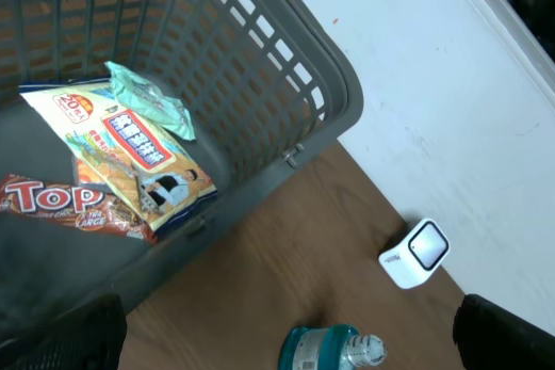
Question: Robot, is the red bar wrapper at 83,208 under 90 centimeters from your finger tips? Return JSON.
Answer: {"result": true}

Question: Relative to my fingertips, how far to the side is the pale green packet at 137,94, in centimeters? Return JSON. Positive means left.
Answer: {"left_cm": 19.3}

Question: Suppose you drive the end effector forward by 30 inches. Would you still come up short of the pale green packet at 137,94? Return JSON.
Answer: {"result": false}

